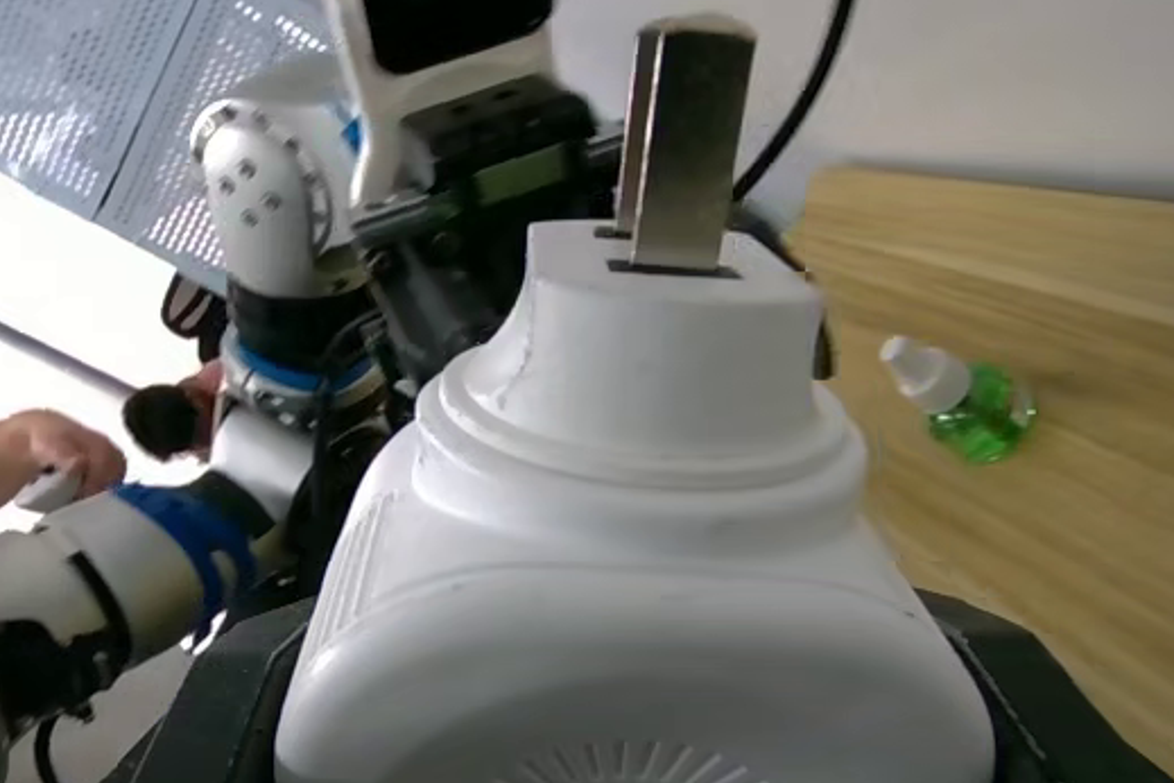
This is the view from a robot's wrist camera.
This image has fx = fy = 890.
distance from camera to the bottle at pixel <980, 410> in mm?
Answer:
451
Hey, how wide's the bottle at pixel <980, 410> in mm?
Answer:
37
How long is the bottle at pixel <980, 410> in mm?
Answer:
86
